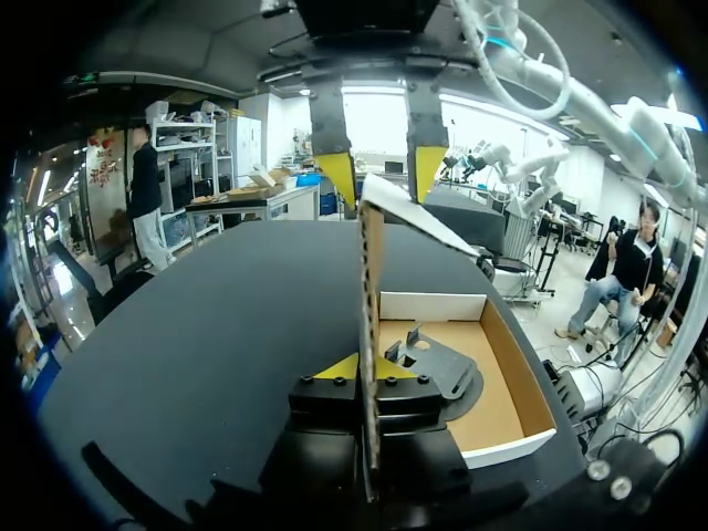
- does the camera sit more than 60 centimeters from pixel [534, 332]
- yes
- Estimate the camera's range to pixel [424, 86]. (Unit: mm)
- Pixel [424, 86] sits about 106 millimeters away.
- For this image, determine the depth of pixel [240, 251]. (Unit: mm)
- It's roughly 494 millimeters from the lens.
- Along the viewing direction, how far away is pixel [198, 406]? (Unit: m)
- It's about 0.155 meters away.
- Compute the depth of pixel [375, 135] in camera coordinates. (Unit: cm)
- That's 396.8 centimeters.
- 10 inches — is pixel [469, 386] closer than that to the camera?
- yes
